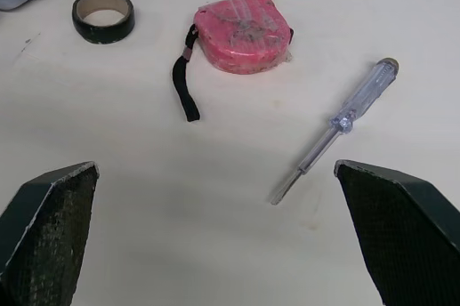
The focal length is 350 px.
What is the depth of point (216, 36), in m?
0.225
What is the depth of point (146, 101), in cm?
20.7
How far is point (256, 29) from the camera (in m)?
0.230
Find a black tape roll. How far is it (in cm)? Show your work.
Position in the image: (92, 1)
Edges: (72, 19), (133, 13)
Size in pixels = √((133 - 72)² + (19 - 13)²) = 61 px
Actual size ≈ 4.1 cm
Depth = focal length · actual size / size in pixels = 350 · 4.1 / 61 = 23.5 cm
